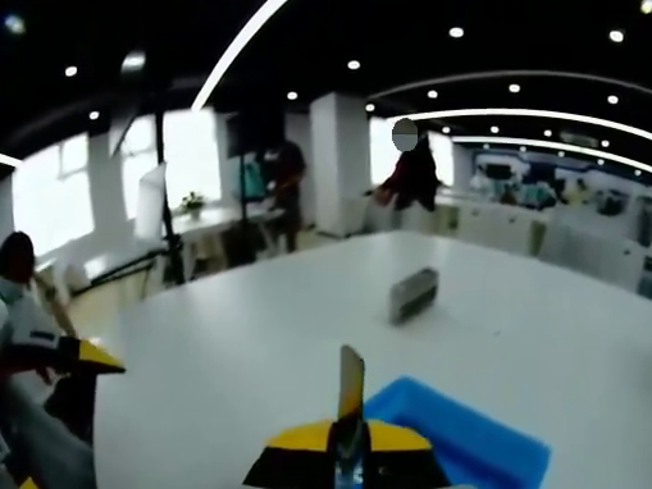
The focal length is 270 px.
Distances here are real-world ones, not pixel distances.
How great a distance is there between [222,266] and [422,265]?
2.454 m

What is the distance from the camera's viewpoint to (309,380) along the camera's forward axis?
316 mm

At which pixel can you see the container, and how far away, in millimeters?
(470, 443), 172 millimeters

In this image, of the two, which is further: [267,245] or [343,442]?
[267,245]

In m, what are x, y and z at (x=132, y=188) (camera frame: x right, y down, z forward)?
(-3.113, -1.026, 3.523)

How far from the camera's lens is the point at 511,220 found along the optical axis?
206.4 cm

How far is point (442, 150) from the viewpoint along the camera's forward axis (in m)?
5.368

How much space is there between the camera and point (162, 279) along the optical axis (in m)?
1.879

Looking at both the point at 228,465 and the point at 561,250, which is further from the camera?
the point at 561,250

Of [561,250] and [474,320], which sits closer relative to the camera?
[474,320]

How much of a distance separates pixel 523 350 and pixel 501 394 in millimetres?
121

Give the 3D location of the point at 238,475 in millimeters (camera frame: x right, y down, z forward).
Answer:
(-89, 210, 176)

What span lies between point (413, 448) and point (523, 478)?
0.651 ft

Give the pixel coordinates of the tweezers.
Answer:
[350,385]

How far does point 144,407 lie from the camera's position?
25.1 centimetres

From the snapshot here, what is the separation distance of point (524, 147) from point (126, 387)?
611.2cm

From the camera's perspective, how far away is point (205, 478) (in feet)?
0.551

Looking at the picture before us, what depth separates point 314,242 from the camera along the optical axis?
4.179 metres

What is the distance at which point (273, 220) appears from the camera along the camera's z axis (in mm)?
2446
